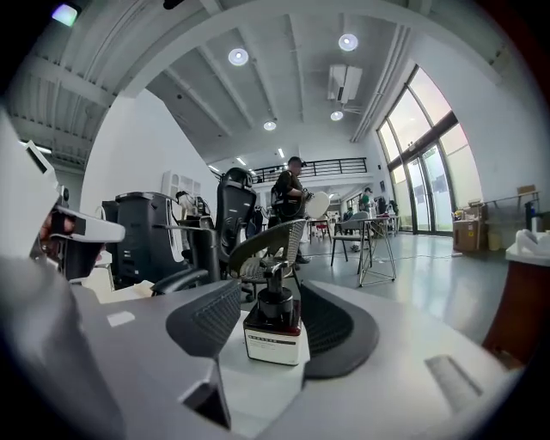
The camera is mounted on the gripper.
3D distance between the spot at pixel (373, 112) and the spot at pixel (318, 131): 251.0 centimetres
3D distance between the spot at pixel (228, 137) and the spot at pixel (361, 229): 713.5 centimetres
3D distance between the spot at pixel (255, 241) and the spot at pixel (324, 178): 544.9 centimetres
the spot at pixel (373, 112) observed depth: 322.1 centimetres
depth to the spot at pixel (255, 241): 56.0 centimetres
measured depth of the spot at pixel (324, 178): 517.8 centimetres
